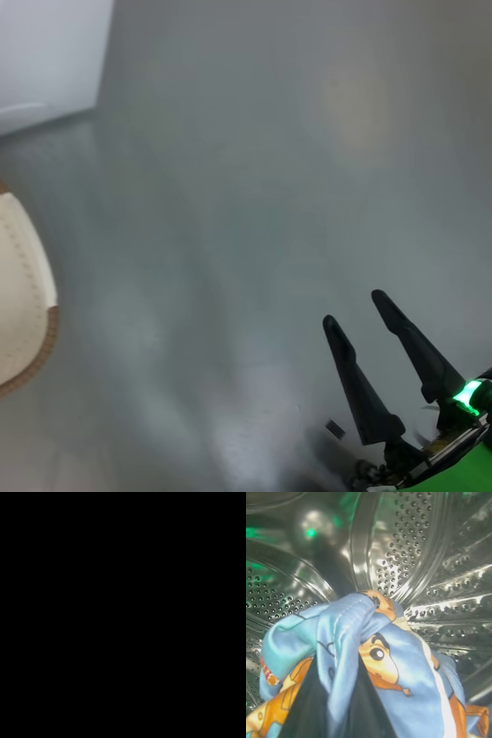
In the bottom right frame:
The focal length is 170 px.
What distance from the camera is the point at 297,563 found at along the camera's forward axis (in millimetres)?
263

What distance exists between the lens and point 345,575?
293 millimetres

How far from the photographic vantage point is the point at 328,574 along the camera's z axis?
28.6 centimetres

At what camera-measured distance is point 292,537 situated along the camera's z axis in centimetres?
24.1

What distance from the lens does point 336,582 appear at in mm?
296

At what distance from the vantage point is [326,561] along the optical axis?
27.7 centimetres
